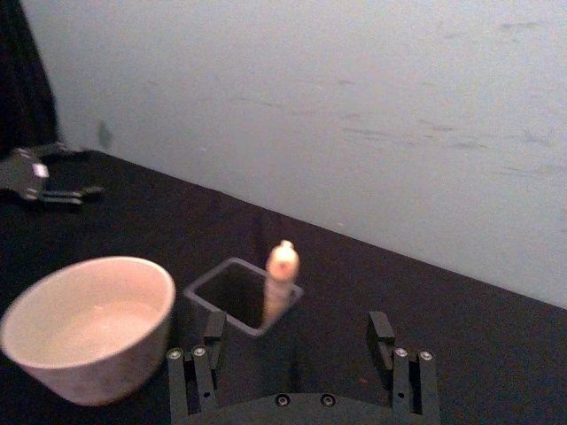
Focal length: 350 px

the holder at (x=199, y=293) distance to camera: 237 millimetres.
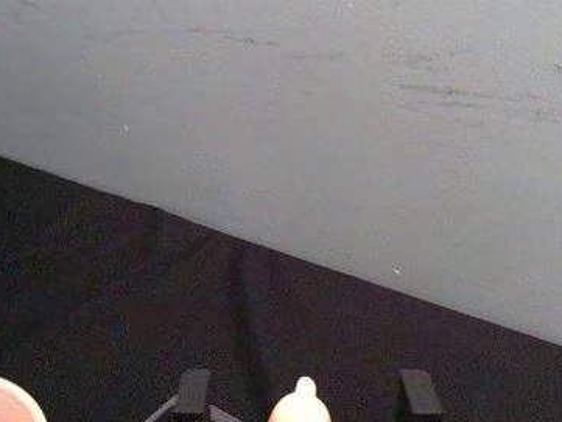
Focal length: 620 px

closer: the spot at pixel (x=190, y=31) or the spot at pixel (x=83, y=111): The spot at pixel (x=190, y=31).
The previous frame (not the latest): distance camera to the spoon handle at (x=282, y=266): 200 millimetres.
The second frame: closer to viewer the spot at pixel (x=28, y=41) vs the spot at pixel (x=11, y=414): The spot at pixel (x=11, y=414).
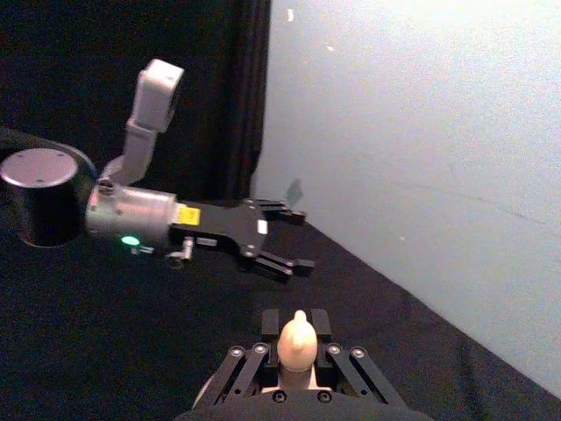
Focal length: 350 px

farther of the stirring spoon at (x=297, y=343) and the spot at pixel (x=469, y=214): The spot at pixel (x=469, y=214).
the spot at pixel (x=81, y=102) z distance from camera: 825 millimetres.
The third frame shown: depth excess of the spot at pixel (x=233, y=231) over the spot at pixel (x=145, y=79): 107 millimetres.
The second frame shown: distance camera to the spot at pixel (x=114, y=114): 594 millimetres.
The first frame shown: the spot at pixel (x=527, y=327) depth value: 364 millimetres.
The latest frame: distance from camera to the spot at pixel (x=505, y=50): 416 millimetres.
